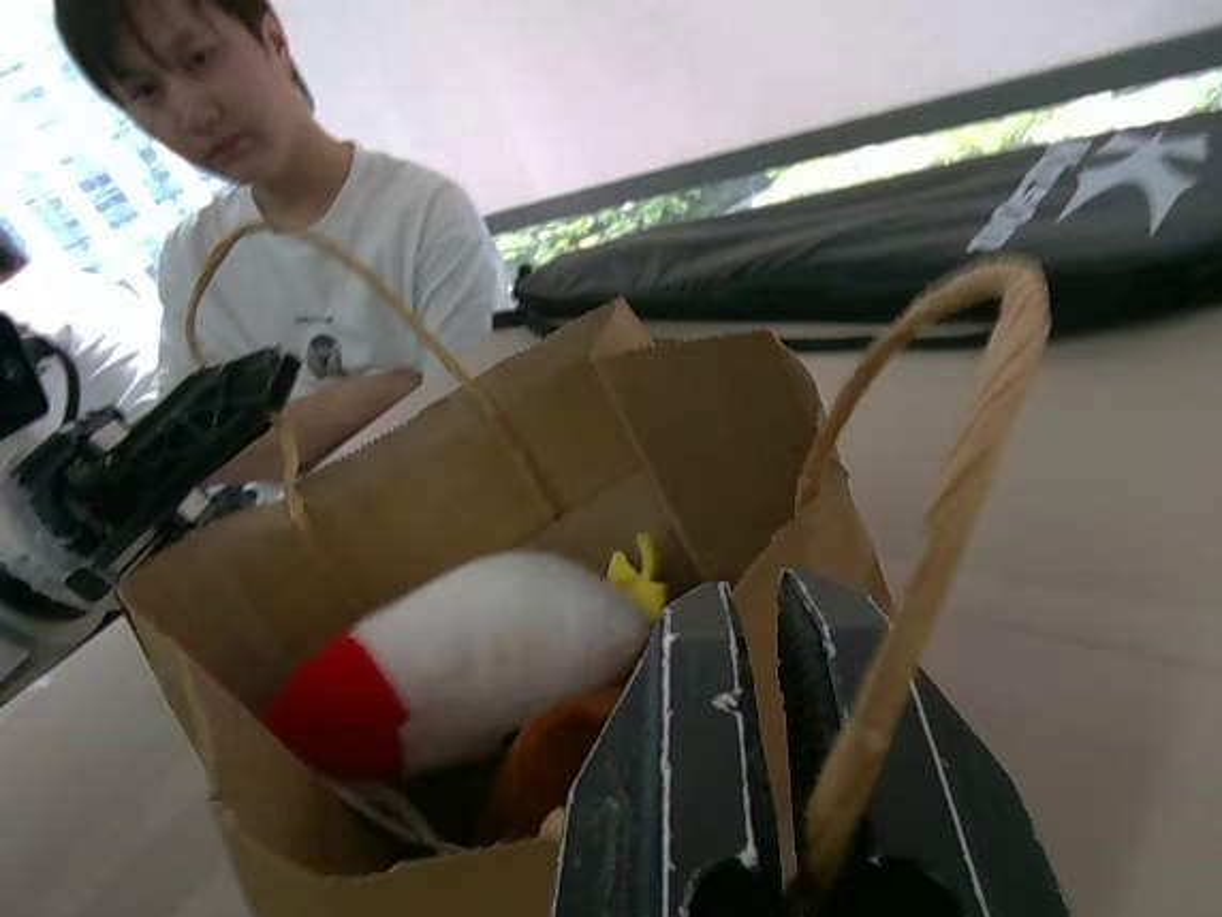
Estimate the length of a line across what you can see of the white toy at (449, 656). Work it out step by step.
True span ≈ 6.1 cm
Edge pixels: (413, 593), (500, 745)
Span in pixels = √((500 - 413)² + (745 - 593)²) = 175 px
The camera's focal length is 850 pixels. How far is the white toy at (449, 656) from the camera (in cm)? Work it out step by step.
Distance from the camera = focal length × true span / span in pixels = 850 × 6.1 / 175 = 29.6 cm
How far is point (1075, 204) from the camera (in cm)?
45.2
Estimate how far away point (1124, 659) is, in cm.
25.6
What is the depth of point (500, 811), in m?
0.261
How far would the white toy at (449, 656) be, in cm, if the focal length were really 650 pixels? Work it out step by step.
Distance from the camera = focal length × true span / span in pixels = 650 × 6.1 / 175 = 22.7 cm
